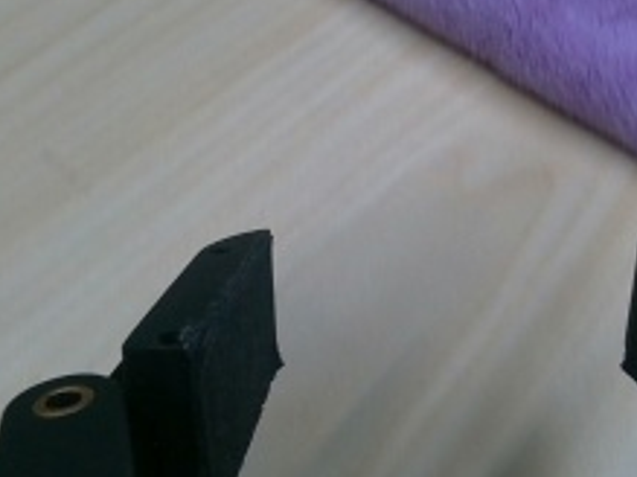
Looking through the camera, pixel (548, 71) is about 160 mm away.
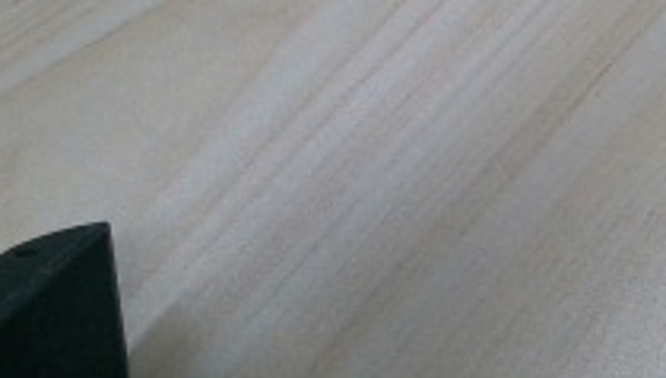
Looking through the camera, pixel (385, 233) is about 109 mm away.
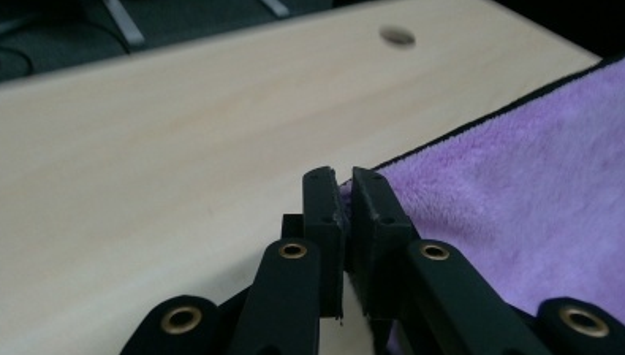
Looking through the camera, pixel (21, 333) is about 185 mm away.
